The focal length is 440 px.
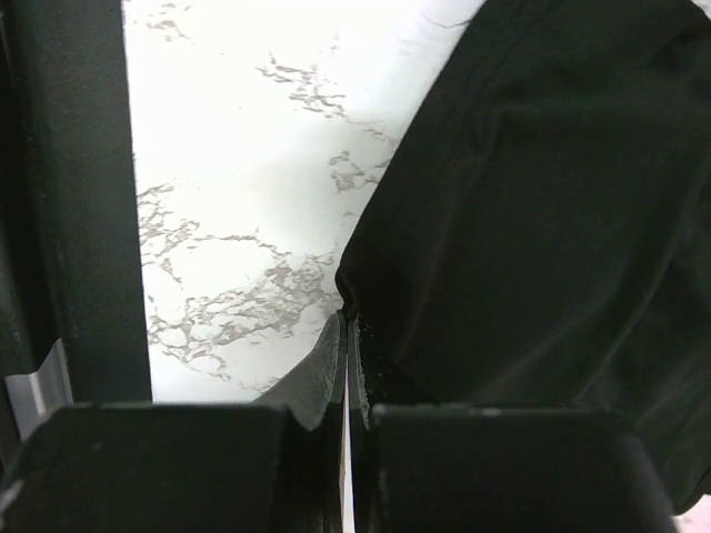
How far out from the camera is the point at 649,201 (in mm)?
148

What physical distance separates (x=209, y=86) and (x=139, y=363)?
0.365ft

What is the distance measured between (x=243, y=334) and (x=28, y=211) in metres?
0.08

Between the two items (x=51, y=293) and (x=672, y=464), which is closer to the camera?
(x=51, y=293)

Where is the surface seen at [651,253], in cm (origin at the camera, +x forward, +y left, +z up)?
(15.7, -10.9, 0.5)

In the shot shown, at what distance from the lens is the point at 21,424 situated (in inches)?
6.33

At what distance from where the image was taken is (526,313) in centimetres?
16.2

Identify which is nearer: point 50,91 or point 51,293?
point 50,91

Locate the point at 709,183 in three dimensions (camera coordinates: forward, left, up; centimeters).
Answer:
(14.5, -12.0, 2.8)

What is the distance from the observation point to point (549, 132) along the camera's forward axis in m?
0.13

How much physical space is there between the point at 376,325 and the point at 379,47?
0.300 feet

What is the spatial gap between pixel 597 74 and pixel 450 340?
9.9 centimetres

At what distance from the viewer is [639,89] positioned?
5.04 inches

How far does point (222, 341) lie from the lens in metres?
0.15

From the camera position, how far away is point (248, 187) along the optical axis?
129 millimetres

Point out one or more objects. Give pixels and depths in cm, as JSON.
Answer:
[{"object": "black cloth", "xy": [533, 200], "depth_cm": 14.3}]

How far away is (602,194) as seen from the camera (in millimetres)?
145

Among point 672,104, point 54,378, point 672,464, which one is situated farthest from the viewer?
point 672,464
